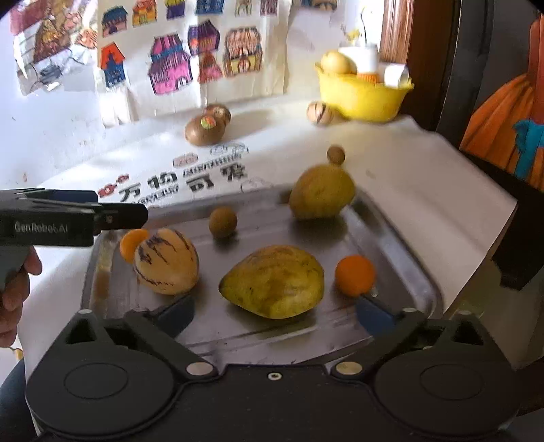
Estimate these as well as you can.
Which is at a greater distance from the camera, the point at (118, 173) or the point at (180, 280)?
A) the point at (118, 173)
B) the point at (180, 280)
A)
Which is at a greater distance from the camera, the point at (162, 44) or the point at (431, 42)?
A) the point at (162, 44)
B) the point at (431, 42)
B)
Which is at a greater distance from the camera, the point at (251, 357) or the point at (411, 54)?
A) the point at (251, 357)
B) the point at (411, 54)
B)
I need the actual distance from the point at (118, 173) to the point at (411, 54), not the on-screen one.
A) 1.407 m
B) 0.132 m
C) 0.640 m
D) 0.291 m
C)
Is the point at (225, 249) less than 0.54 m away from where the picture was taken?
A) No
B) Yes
B)
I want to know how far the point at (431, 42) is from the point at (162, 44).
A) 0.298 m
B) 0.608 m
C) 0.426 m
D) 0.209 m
B)
